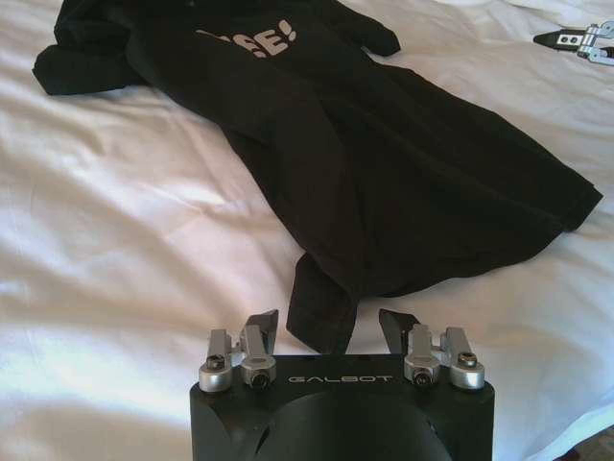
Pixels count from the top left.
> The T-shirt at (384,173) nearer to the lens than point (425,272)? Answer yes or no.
No.
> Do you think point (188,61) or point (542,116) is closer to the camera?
point (188,61)
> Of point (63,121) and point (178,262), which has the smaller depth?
point (178,262)
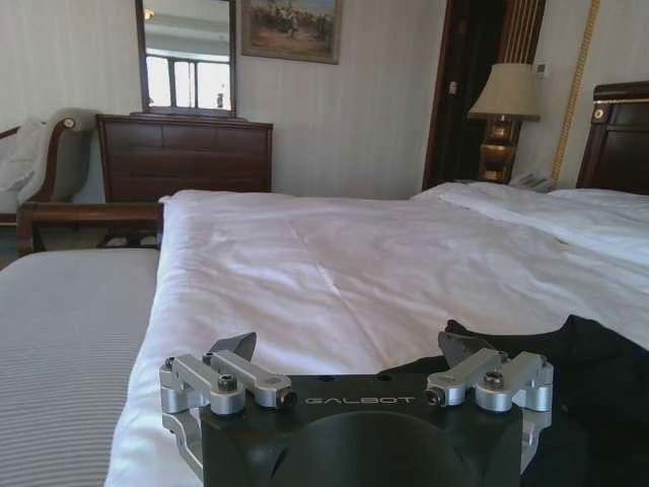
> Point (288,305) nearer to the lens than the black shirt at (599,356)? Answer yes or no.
No.
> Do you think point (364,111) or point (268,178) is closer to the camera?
point (268,178)
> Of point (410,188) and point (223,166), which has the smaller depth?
point (223,166)
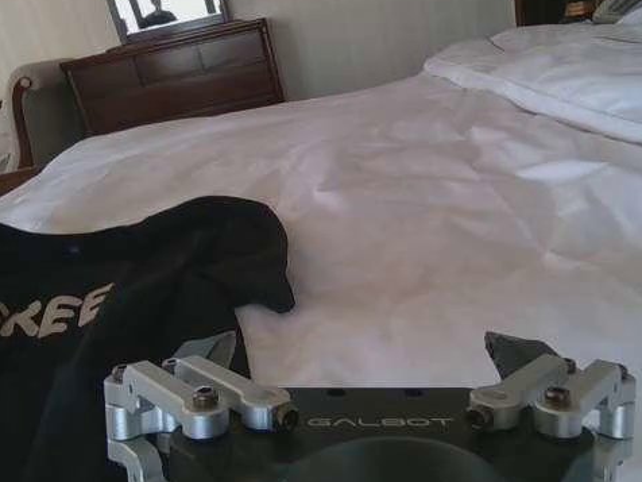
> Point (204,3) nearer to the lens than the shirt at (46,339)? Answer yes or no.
No.
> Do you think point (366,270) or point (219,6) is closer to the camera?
point (366,270)
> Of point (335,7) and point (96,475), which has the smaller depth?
point (96,475)
